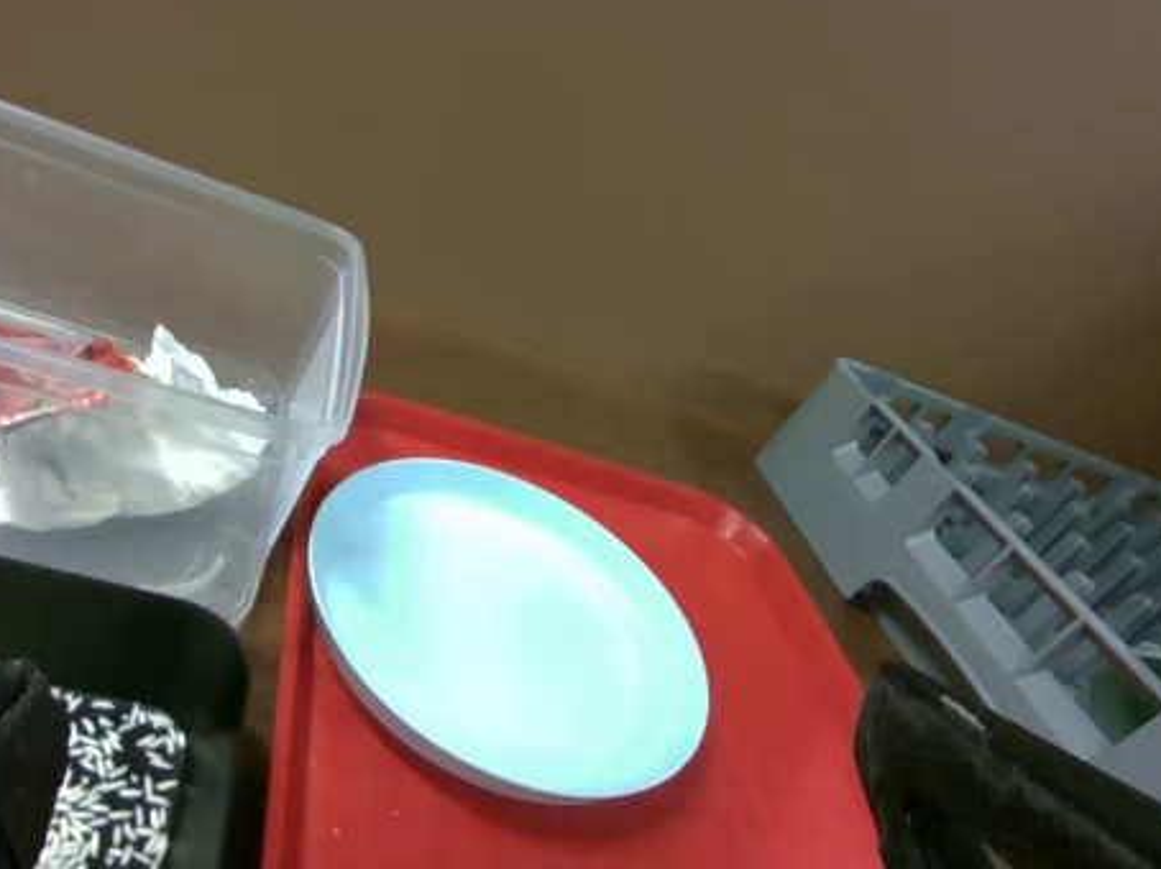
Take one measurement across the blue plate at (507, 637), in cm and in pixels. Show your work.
Real span ~ 18.0 cm
Edges: (320, 512), (688, 757)
Span in the image = sqrt((688 - 320)**2 + (757 - 512)**2) = 442 px
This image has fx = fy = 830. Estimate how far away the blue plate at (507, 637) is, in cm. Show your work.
Depth = focal length * real span / span in the image = 830 * 18.0 / 442 = 33.8 cm
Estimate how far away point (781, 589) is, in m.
0.48
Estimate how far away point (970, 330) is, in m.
0.70
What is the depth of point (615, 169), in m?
0.59
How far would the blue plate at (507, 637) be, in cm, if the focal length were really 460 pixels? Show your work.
Depth = focal length * real span / span in the image = 460 * 18.0 / 442 = 18.7 cm
